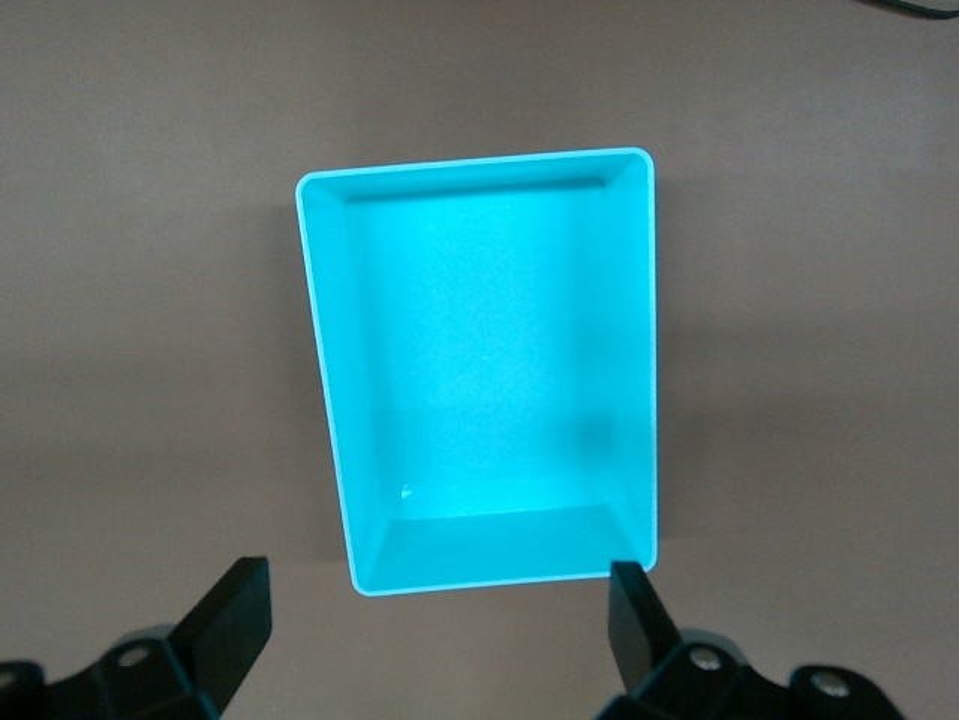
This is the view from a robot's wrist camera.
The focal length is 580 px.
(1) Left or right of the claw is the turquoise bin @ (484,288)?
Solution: right
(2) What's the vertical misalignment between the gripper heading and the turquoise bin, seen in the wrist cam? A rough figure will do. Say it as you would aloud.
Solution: up: eight centimetres
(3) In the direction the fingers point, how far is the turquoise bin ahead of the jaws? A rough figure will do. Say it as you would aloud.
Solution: twenty-nine centimetres
